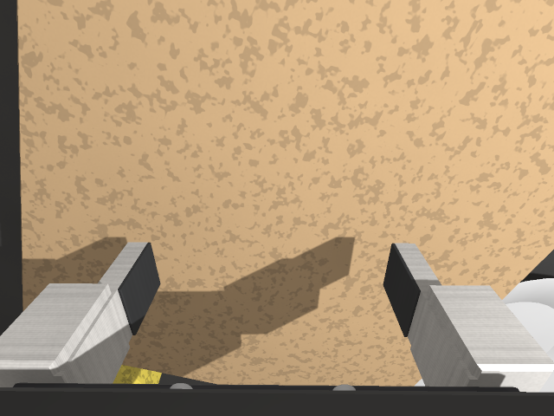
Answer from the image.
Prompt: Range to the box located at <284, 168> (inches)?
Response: 4.8

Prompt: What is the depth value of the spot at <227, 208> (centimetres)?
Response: 13.1

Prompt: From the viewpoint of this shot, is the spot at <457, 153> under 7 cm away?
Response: No.

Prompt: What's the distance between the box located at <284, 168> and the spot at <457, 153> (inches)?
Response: 2.6

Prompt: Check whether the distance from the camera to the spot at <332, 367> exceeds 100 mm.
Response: Yes.

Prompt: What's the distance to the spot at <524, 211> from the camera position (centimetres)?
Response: 13.4

